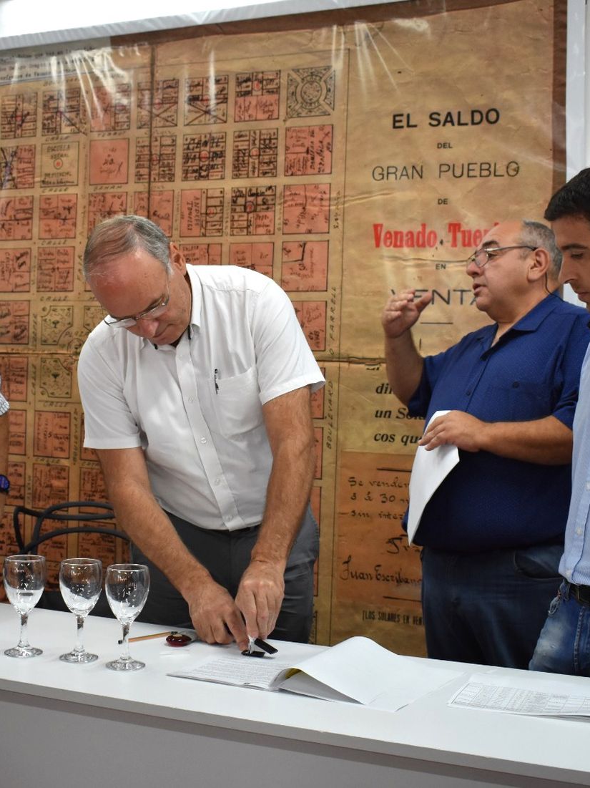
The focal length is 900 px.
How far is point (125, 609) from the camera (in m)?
1.650
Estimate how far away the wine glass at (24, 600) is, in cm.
171.4
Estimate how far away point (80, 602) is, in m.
1.666
